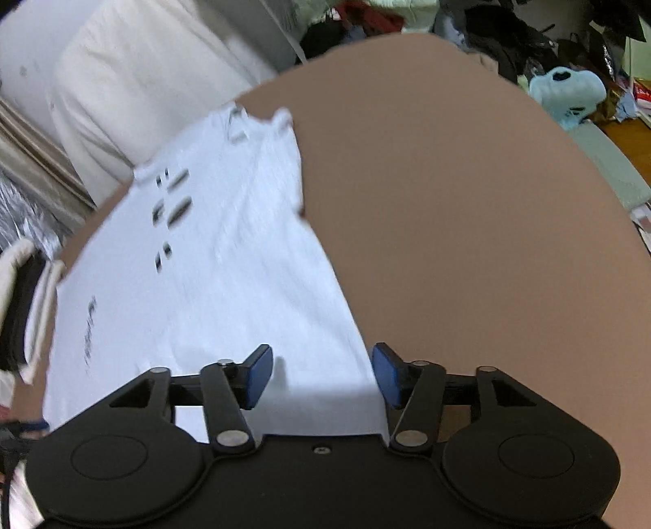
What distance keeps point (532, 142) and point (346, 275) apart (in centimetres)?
19.2

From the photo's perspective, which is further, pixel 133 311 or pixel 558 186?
pixel 133 311

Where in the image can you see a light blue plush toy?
[570, 96]

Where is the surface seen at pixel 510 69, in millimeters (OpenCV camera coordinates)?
(644, -714, 686)

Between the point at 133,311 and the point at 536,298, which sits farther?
the point at 133,311

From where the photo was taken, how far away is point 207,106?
75.0 cm

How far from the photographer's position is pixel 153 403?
0.222ft

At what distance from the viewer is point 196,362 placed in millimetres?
214

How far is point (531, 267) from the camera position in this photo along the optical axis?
0.14 metres

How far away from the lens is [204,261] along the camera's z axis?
27.3cm

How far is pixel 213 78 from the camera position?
692mm

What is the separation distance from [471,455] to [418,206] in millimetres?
181

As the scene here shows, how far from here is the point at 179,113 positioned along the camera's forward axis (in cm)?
75.7

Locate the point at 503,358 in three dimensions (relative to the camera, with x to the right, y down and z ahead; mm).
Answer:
(93, 41, 129)

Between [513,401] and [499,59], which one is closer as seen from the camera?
[513,401]

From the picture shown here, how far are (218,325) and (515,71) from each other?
1170 millimetres

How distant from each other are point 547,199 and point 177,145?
23.80 inches

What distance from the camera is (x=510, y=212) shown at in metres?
0.17
